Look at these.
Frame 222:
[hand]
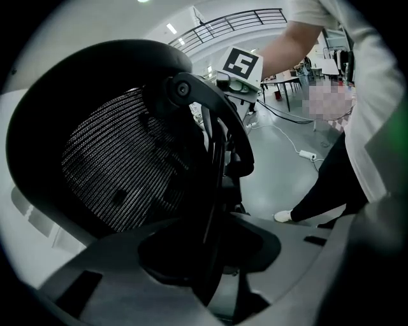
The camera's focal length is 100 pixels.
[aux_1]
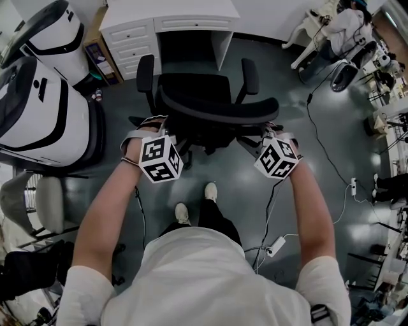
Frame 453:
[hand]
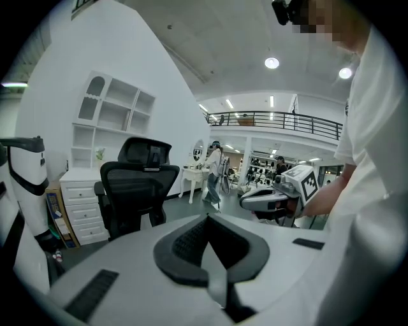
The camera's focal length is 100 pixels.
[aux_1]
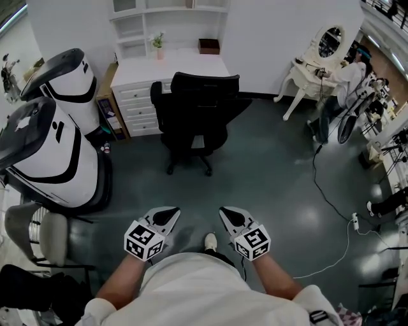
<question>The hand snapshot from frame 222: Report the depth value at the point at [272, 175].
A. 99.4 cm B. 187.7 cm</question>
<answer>A</answer>
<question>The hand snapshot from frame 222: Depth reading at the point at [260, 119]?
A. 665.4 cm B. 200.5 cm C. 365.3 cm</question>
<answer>B</answer>
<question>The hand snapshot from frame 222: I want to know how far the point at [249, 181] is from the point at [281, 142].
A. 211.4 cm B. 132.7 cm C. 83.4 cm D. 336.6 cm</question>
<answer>C</answer>
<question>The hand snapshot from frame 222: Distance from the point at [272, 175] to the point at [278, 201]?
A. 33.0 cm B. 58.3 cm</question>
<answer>A</answer>
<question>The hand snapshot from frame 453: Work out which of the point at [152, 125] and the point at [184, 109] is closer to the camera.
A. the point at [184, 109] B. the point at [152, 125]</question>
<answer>B</answer>
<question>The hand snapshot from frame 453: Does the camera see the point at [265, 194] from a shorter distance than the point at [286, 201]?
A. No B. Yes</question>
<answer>A</answer>
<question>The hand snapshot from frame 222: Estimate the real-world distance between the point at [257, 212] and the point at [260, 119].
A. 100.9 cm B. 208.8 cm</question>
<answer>B</answer>
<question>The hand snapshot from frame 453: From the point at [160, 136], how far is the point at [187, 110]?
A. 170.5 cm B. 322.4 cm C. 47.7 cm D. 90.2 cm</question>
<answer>D</answer>
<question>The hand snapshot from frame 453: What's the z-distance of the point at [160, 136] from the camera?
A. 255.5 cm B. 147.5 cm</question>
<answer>B</answer>
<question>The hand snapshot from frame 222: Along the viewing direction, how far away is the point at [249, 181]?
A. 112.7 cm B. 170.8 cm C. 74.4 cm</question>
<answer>A</answer>
